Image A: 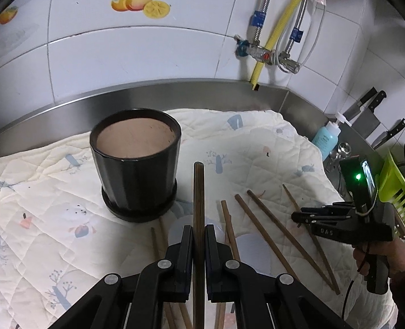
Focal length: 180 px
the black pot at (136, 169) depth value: 15.5 centimetres.
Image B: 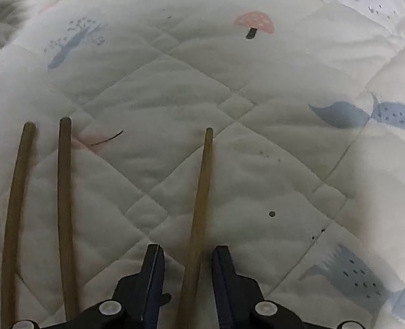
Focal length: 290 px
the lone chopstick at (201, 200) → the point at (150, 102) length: 6.8 centimetres.
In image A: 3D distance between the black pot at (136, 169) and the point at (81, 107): 17.8 centimetres.
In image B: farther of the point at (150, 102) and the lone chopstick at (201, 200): The point at (150, 102).
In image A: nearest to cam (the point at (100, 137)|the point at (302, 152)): The point at (100, 137).
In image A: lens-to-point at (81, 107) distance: 22.2 centimetres.
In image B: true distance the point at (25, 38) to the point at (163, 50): 13.8 centimetres.
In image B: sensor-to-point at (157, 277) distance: 9.8 centimetres.
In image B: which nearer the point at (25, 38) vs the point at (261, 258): The point at (261, 258).
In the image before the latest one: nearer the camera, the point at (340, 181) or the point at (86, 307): The point at (86, 307).
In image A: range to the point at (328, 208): 23.6 centimetres.
